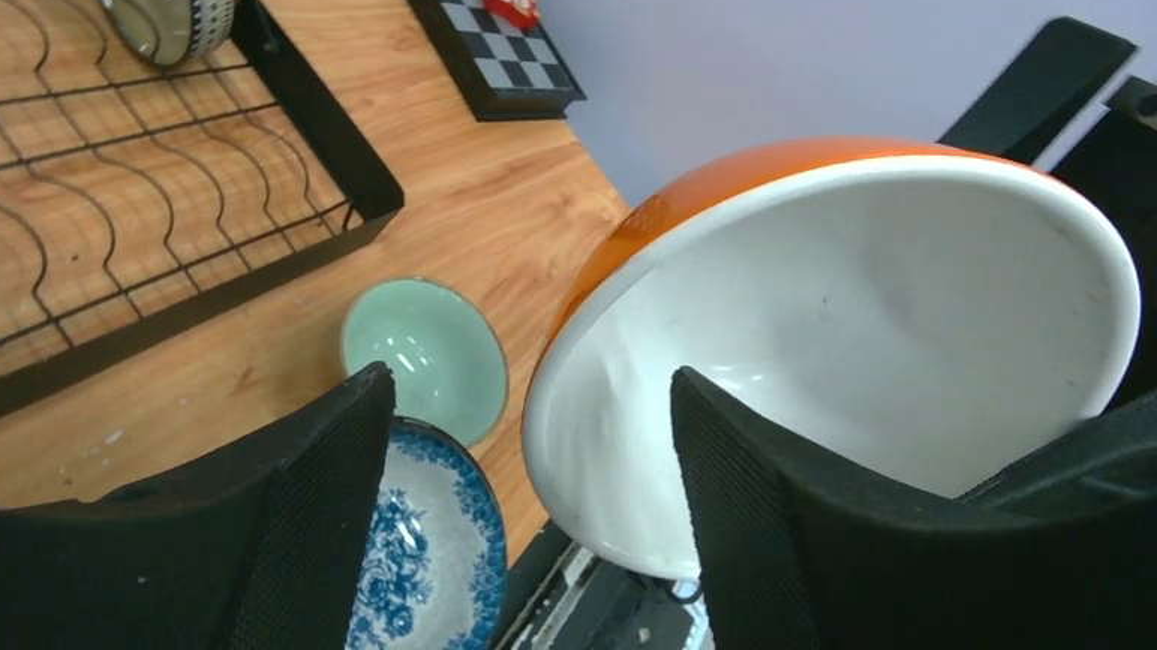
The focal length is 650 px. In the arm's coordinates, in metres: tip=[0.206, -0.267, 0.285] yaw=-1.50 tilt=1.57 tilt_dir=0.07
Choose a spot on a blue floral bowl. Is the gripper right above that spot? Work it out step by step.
Blue floral bowl: pixel (435, 563)
Spot straight below the gripper: (529, 377)
Gap right in the picture ≈ 0.093 m (measured parallel to the ground, though from here the point appears left of the landing spot)
Gap up in the picture ≈ 0.027 m (measured parallel to the ground, though from here the point appears below the landing spot)
Picture right, in the arm's axes = (cos(yaw), sin(yaw)) = (cos(-1.50), sin(-1.50)) = (0.071, -0.997)
Picture up, in the arm's axes = (-sin(yaw), cos(yaw)) = (0.997, 0.071)
Move = gap right × picture right + gap up × picture up = 0.093 × (0.071, -0.997) + 0.027 × (0.997, 0.071) = (0.034, -0.091) m
Goal = tip + move = (0.206, -0.267) + (0.034, -0.091) = (0.240, -0.358) m
Length of the move = √(0.034² + (-0.091)²) = 0.097 m
Lined up (within 0.02 m)? 0.097 ≥ 0.02, so no
